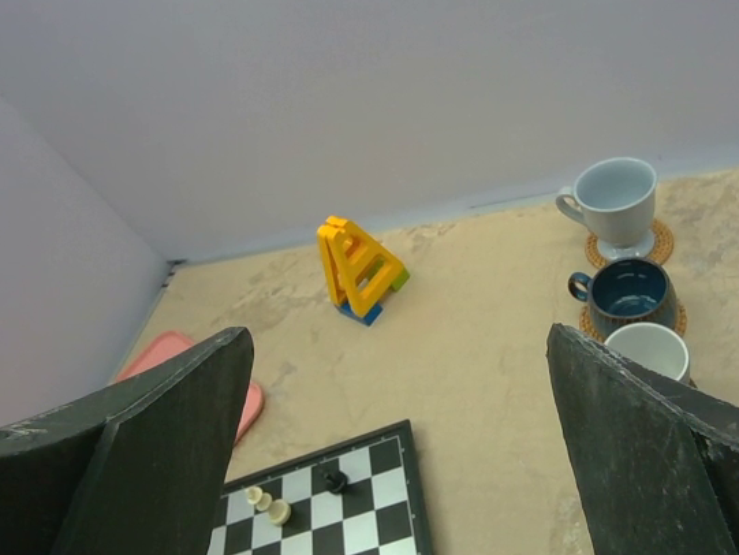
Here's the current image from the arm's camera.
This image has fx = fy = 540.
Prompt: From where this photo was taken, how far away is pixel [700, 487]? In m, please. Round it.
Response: 0.07m

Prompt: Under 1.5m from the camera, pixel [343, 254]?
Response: Yes

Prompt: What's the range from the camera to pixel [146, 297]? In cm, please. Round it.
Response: 107cm

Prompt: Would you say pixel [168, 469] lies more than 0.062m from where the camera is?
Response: Yes

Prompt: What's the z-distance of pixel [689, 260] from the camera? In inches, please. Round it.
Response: 23in

